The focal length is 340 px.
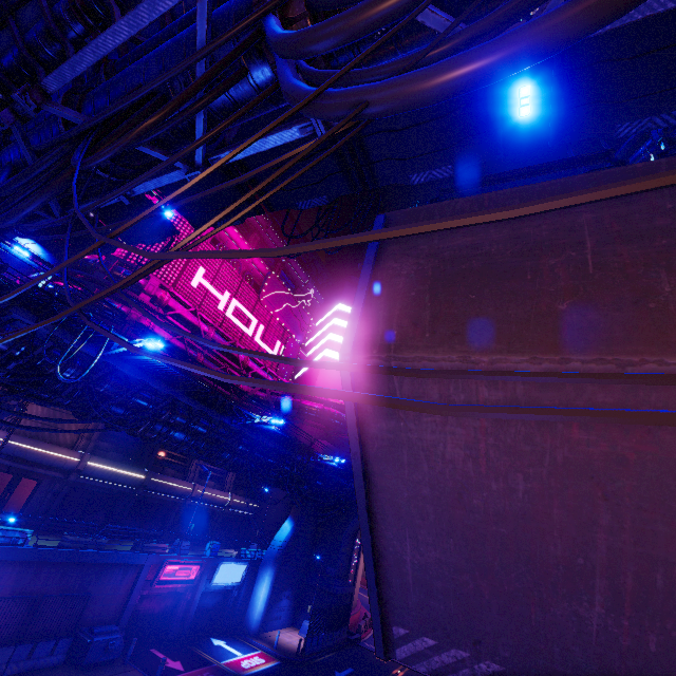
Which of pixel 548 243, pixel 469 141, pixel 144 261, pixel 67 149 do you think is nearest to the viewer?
pixel 548 243

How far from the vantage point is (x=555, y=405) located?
3.37 m

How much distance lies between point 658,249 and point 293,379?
42.3 metres

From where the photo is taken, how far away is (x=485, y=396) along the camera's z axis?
3.66 metres

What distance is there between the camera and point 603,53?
735cm

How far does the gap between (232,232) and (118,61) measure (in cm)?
2852

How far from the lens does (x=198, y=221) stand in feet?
49.5

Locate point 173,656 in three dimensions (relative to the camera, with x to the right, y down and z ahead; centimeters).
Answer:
(-992, 1924, 2042)

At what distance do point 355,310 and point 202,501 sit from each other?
32.9 meters

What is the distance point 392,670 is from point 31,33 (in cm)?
4162

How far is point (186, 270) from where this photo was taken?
2844cm

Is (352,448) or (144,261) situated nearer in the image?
(352,448)

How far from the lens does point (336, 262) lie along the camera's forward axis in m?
64.2

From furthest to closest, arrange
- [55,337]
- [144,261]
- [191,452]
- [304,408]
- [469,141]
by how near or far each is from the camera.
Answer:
[304,408] > [144,261] > [191,452] > [55,337] > [469,141]

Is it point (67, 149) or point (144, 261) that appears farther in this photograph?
point (144, 261)

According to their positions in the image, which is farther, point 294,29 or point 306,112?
point 294,29

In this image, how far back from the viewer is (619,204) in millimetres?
3896

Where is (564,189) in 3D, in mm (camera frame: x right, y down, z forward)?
(2904, -1902, 4332)

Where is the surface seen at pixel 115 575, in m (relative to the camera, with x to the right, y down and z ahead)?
(-12.65, 13.49, 19.23)

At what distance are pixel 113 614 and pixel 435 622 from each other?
916 inches

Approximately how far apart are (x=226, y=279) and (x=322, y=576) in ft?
97.7

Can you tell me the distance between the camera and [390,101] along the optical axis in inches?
81.7

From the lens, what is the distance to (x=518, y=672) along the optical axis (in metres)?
4.27
